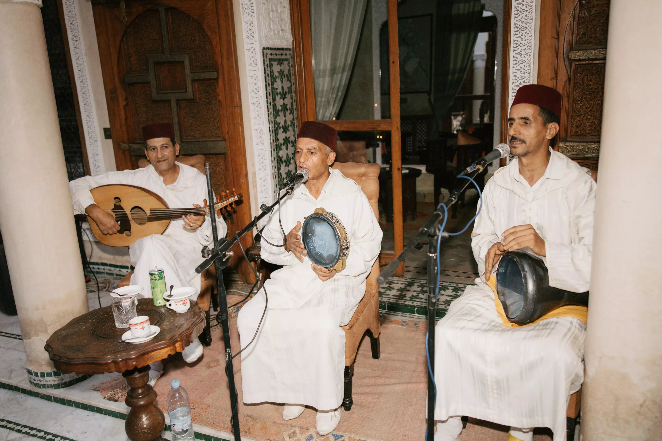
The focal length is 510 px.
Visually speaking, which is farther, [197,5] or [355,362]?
[197,5]

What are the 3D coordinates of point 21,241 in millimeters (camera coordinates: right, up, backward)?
(-1931, -129, -3166)

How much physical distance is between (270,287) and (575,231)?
173 centimetres

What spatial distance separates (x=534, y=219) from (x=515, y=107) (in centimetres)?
61

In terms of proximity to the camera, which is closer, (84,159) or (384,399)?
(384,399)

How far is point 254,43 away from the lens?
449 cm

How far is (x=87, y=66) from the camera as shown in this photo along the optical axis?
504cm

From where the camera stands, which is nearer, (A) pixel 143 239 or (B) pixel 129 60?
(A) pixel 143 239

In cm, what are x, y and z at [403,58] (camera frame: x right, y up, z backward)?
(126, 281, -878)

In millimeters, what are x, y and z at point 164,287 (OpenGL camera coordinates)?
(-955, -386, -2918)

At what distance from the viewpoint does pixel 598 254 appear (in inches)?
81.3

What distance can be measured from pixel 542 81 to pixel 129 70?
3778 mm

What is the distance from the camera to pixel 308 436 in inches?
110

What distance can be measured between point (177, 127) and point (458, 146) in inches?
152

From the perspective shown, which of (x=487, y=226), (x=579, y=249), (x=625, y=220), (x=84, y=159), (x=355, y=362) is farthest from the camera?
(x=84, y=159)

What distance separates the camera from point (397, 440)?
273 centimetres

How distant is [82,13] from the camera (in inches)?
194

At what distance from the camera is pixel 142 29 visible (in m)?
4.79

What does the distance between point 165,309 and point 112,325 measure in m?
0.28

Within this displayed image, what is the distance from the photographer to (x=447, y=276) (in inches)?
190

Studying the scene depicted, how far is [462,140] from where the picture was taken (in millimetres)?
7177

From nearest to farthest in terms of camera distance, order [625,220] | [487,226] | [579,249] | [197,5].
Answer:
[625,220], [579,249], [487,226], [197,5]

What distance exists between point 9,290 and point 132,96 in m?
2.13
